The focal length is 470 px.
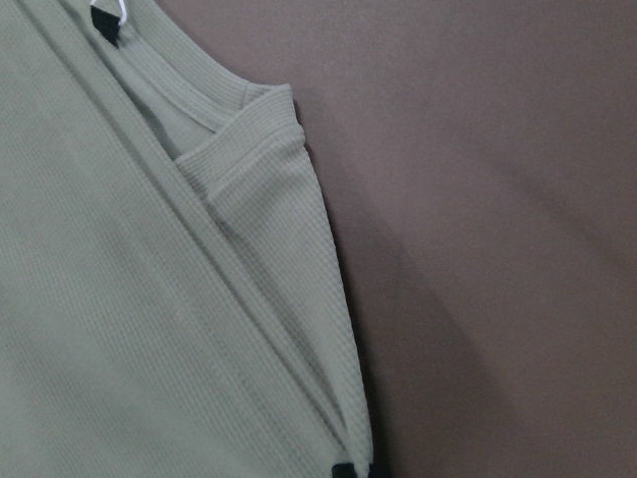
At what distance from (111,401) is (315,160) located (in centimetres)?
12.8

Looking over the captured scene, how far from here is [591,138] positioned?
0.546 feet

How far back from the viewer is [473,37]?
0.584 ft

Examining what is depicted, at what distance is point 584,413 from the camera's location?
0.527ft

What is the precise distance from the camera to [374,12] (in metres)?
0.19

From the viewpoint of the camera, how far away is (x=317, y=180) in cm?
18.6

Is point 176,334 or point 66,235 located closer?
point 176,334

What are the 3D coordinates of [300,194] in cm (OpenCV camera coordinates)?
(-0.7, -1.8, 18.7)

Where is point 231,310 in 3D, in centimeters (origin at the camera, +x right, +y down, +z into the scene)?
(-3.4, 2.8, 18.6)

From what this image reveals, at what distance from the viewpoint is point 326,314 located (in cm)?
17.5

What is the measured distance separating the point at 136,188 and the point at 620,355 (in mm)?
196

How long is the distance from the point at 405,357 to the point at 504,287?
4.4cm

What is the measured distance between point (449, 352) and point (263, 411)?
0.07 m

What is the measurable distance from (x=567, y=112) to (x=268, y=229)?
0.12 m

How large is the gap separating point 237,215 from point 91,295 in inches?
2.87

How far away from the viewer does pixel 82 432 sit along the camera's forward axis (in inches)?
7.63

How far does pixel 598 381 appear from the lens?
160mm

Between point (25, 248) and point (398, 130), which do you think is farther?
point (25, 248)

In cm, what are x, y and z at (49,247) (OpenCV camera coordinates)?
(-12.1, 0.4, 21.2)

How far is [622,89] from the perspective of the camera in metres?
0.17
